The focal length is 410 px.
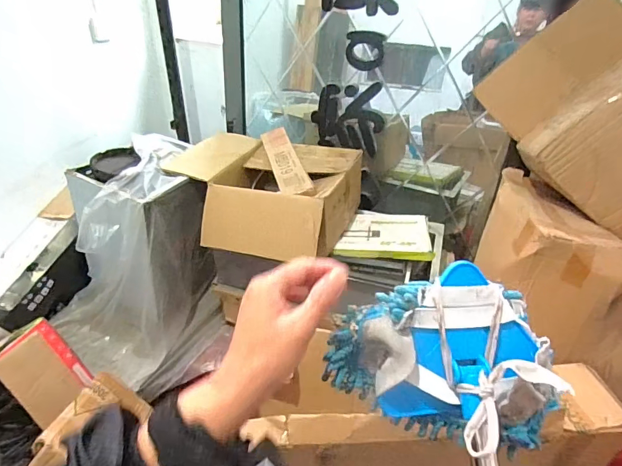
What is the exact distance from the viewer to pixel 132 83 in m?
1.691

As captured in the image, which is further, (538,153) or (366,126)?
(366,126)

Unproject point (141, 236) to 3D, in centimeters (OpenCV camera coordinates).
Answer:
(-48.7, 1.1, 118.8)

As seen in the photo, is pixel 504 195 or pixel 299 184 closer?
pixel 504 195

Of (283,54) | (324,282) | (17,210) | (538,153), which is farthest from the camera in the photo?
(283,54)

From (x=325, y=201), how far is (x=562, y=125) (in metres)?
0.605

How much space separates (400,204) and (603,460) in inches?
43.52

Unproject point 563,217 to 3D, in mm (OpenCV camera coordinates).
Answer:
(605, -37, 992)

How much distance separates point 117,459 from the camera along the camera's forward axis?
253mm

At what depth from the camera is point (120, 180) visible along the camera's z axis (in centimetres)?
116.0

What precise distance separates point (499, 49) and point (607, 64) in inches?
52.98

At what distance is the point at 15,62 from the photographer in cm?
128.7

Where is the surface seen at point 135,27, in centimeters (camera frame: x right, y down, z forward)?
(-70.7, -82.9, 167.1)

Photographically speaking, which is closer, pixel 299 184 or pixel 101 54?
pixel 299 184

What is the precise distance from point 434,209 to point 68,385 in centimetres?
133.2

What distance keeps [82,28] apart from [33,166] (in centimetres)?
51.4

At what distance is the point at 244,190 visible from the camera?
3.926ft

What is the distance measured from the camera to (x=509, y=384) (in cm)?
30.4

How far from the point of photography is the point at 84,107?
1489 mm

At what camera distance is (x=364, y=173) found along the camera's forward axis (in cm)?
160.6

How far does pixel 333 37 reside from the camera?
1.424 meters

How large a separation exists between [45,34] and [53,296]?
2.794ft

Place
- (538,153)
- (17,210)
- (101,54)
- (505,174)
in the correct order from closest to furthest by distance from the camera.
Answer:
1. (538,153)
2. (505,174)
3. (17,210)
4. (101,54)
